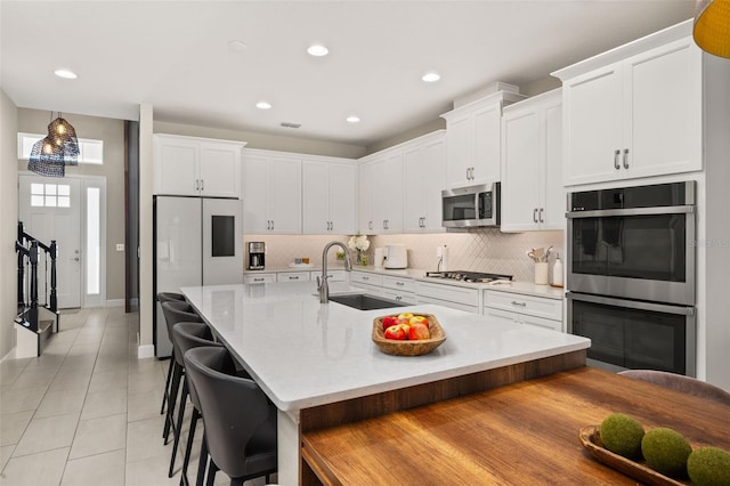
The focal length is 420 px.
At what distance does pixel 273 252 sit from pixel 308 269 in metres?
0.67

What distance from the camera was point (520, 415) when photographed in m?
1.21

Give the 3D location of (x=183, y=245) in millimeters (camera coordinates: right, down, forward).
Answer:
(-2033, 32, 4703)

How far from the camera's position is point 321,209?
19.7 feet

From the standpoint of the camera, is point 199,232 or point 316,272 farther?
point 316,272

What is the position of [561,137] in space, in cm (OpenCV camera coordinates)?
(154, -82, 329)

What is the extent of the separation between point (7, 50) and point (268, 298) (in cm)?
282

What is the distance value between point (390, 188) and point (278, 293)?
2736 millimetres

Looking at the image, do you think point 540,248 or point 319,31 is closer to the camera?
point 319,31

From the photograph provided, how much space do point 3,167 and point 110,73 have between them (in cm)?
168

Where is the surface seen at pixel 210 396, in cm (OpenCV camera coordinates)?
(-49, 49, 134)

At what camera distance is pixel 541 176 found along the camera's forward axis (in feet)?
11.5

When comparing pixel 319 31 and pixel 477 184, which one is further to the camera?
pixel 477 184

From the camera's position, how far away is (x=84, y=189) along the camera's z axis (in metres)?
7.60

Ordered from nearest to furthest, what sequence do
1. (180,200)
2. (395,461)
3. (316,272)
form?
(395,461) → (180,200) → (316,272)

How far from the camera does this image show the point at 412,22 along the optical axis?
2854 millimetres

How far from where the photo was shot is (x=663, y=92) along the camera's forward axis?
245cm

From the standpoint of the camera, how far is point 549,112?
343 cm

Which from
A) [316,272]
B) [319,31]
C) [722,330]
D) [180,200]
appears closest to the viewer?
[722,330]

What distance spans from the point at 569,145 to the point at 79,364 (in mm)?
5030

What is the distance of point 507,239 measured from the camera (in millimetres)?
4277

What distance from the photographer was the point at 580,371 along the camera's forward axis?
1.64 metres

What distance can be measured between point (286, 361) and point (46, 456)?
2.11 meters
